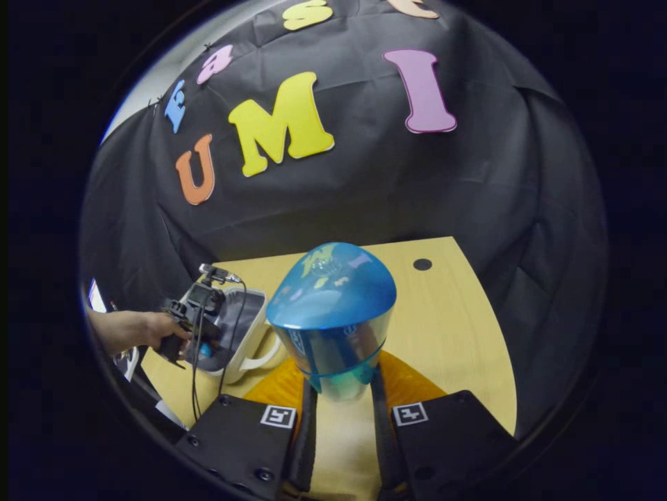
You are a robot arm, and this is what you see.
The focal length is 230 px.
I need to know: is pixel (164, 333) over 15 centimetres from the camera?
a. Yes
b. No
a.
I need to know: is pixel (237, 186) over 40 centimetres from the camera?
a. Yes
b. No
a.
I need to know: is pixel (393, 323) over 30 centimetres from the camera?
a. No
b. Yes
b.
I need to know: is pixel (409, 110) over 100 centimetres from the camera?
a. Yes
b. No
b.
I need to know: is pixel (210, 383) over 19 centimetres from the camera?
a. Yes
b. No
a.
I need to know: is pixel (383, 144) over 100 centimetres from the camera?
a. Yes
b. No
b.
